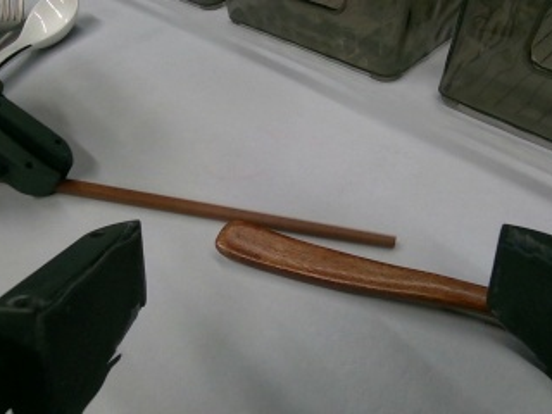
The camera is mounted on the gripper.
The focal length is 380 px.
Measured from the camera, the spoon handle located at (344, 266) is 13 centimetres away.
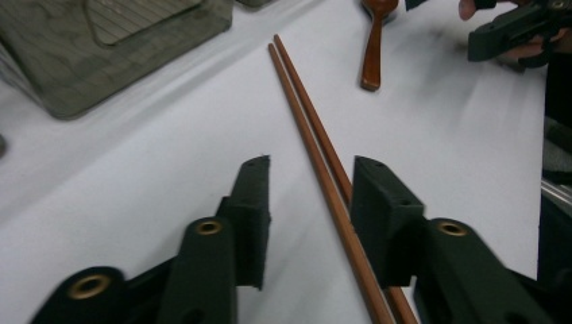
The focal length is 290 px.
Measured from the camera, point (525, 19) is 18 centimetres away.
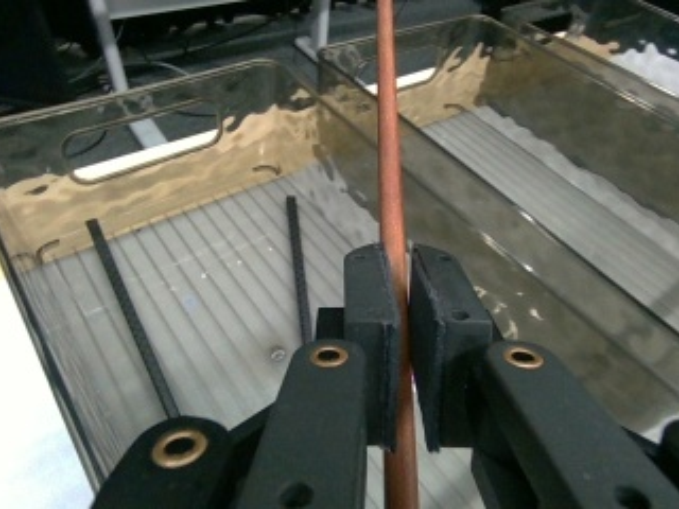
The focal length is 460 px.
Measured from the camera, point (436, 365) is 8 centimetres away.
